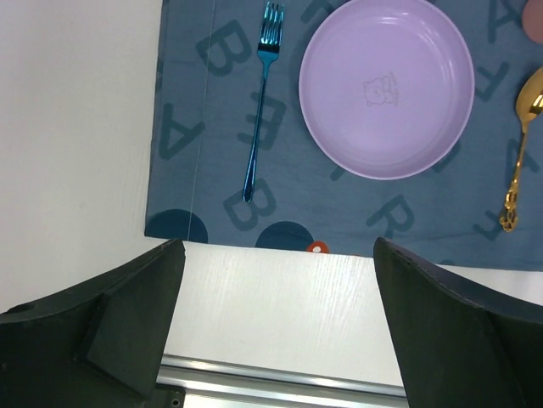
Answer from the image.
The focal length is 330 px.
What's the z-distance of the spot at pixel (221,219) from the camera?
0.384 m
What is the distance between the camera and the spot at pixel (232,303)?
0.400 m
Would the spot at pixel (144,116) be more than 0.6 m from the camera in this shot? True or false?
false
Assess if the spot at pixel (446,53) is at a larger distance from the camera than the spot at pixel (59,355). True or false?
true
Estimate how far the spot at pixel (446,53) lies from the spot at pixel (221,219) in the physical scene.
0.321 m
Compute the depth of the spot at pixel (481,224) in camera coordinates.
0.422 m
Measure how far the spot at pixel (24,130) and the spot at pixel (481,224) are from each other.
0.549 m
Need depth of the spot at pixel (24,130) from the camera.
0.351 m
